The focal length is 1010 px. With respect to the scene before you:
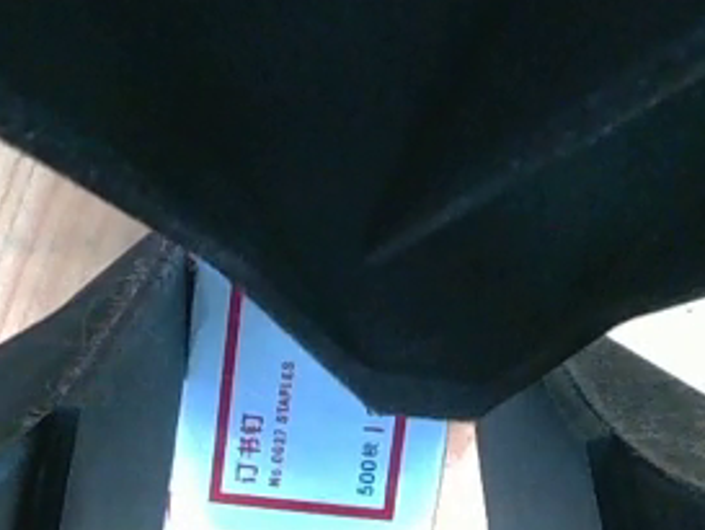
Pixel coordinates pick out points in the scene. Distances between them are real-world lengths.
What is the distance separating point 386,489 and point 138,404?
0.172 feet

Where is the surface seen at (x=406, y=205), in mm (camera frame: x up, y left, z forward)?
(4, -4, 68)

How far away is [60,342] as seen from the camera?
0.101m

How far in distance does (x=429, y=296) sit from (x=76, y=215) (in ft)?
0.283

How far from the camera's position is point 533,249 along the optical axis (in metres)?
0.075

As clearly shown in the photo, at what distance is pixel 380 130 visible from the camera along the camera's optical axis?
64 mm

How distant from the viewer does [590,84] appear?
0.051 meters

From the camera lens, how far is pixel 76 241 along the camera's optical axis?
0.152 metres

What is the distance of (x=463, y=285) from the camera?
0.257ft

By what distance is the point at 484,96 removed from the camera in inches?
2.34

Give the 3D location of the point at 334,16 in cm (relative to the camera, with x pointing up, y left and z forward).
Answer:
(1.4, 0.1, 5.6)

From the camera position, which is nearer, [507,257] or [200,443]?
[507,257]

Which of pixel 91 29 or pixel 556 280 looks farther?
pixel 556 280

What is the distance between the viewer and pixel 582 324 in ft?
0.272

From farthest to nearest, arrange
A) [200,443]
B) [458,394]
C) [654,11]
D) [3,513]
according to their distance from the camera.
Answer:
[200,443] → [458,394] → [3,513] → [654,11]

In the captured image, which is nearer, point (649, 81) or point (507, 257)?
point (649, 81)

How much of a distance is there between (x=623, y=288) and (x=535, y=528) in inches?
1.30

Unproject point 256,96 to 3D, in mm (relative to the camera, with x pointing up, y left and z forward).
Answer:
(10, 6, 60)

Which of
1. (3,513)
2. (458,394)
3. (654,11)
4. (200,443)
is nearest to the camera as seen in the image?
(654,11)

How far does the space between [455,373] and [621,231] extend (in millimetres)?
22

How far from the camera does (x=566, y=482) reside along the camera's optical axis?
0.289 feet
